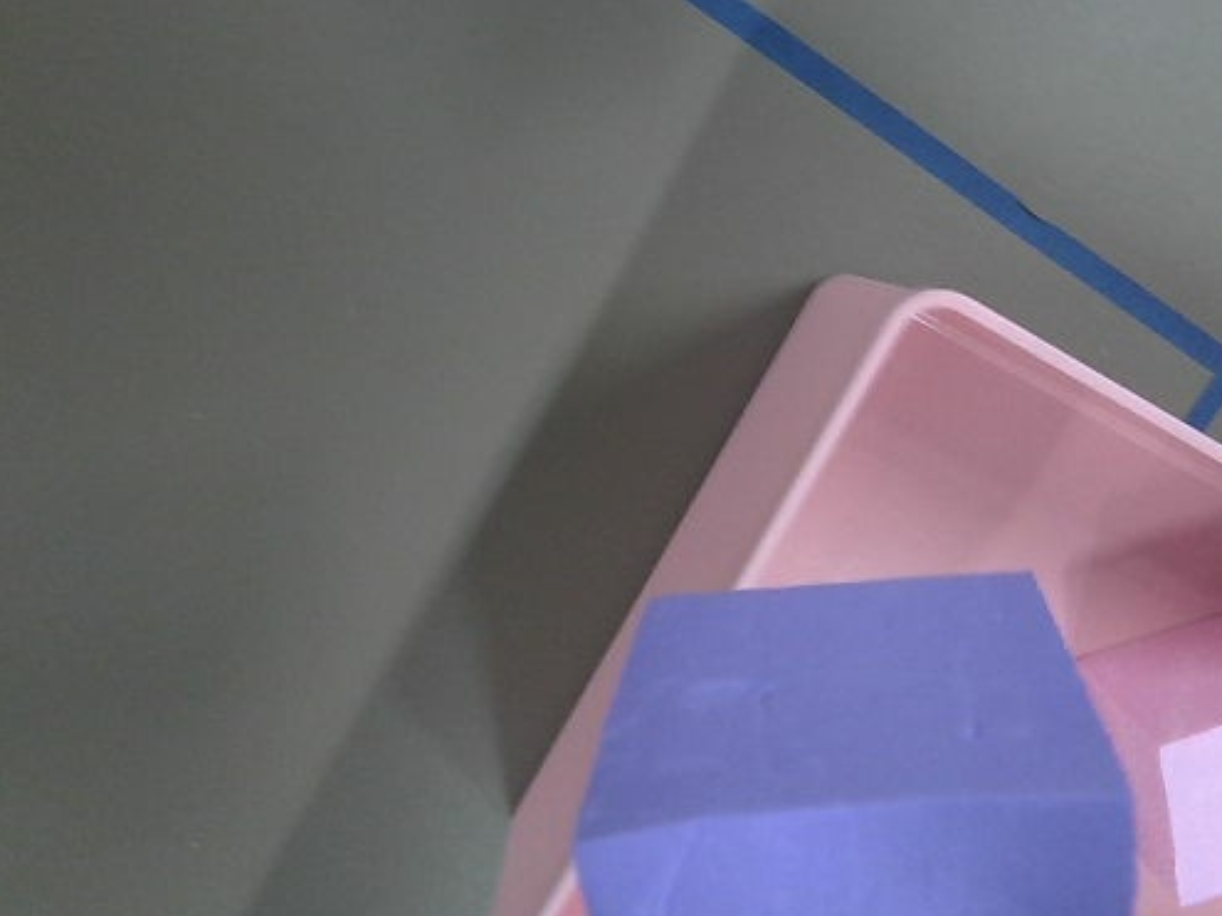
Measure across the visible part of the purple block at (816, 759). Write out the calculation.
Real span ~ 5.5 cm
Edge pixels: (598, 759), (1114, 759)
Span in pixels = 1114 - 598 = 516 px
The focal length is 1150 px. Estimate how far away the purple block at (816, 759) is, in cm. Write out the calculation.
Depth = focal length * real span / span in pixels = 1150 * 5.5 / 516 = 12.3 cm
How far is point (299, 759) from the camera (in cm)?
37.5
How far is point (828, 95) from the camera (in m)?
0.355
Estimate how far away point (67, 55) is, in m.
0.316
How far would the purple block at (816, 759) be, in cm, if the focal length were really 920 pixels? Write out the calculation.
Depth = focal length * real span / span in pixels = 920 * 5.5 / 516 = 9.8 cm
